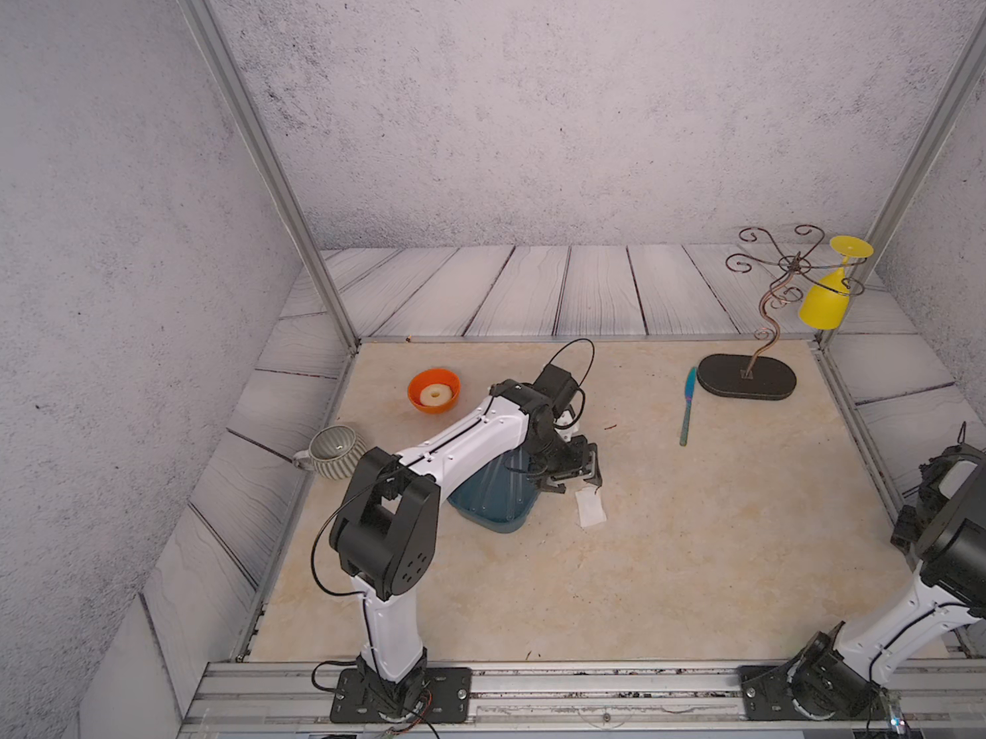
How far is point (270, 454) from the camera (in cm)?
93.6
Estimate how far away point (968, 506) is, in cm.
50.9
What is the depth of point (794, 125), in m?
0.893
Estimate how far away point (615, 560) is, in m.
0.883
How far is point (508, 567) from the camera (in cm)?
88.2
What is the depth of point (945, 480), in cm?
68.2
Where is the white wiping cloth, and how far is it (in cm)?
(589, 508), 92.9 cm
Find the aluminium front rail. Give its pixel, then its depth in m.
(229, 694), 0.756 m
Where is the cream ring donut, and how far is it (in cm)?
(431, 394), 107.7 cm
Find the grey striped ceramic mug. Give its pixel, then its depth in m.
(325, 454), 1.008 m
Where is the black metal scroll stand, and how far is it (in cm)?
(754, 376), 113.3 cm
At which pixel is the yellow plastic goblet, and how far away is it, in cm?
(824, 306), 99.0 cm
